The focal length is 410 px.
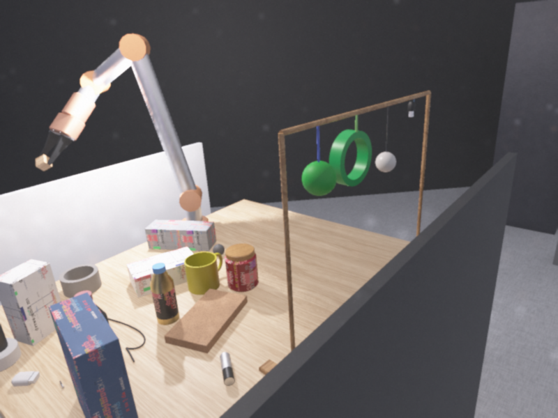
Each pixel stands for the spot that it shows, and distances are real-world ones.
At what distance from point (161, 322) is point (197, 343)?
0.14 metres

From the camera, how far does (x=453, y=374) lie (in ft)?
3.06

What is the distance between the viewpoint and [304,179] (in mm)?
658

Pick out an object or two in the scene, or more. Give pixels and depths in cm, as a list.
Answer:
- bottle (164, 295): 91.9 cm
- box (181, 235): 127.7 cm
- ball (386, 161): 80.5 cm

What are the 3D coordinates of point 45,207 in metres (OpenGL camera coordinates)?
(-0.759, 0.006, -1.330)

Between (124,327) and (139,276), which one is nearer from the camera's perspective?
(124,327)

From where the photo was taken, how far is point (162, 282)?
35.91 inches

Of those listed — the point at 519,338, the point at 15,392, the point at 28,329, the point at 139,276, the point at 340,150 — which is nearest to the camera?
the point at 340,150

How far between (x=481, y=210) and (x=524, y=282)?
1.86m

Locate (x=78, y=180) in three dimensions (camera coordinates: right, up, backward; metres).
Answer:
(-0.684, 0.099, -1.395)

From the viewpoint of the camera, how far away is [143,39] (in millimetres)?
1193

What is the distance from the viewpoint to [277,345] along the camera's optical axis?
860 mm

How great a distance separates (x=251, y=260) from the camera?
40.66 inches

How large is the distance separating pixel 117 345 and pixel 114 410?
11.0cm

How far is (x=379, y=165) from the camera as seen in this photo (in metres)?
0.81

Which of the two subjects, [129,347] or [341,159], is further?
[129,347]

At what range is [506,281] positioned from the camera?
7.736 feet

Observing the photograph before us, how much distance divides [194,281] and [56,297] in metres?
0.31
